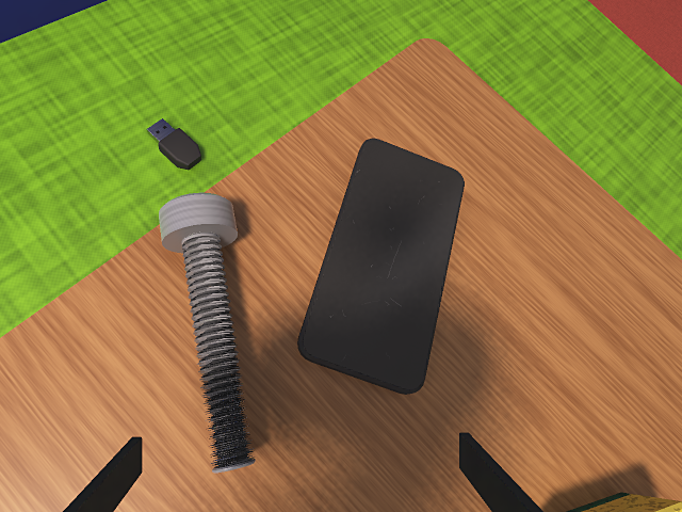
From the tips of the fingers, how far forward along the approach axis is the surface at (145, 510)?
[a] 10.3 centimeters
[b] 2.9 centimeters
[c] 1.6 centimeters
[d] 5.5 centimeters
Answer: [d] 5.5 centimeters
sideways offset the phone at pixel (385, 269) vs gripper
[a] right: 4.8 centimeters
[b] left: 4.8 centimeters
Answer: [a] right: 4.8 centimeters
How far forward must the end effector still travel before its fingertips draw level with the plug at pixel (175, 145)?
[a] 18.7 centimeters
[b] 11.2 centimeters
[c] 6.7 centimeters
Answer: [b] 11.2 centimeters
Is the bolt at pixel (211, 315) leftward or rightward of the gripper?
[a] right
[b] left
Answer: [b] left
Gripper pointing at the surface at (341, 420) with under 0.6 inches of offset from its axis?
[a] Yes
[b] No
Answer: [b] No
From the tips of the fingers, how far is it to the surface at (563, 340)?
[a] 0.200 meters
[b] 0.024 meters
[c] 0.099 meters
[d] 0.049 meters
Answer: [a] 0.200 meters
